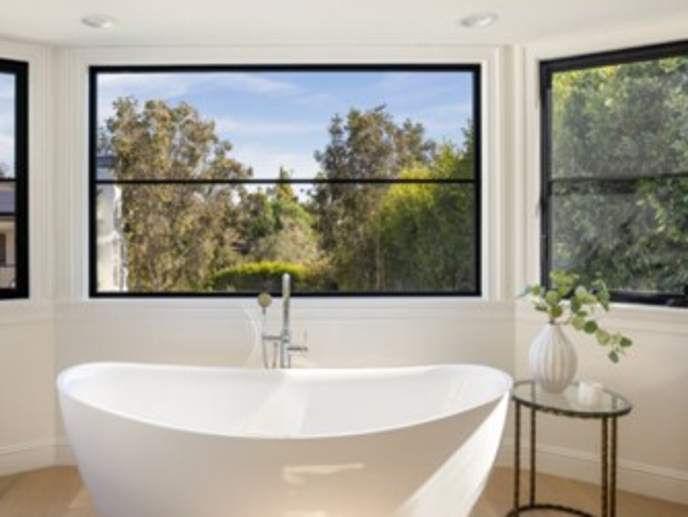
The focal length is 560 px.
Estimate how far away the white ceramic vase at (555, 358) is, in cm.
227.3
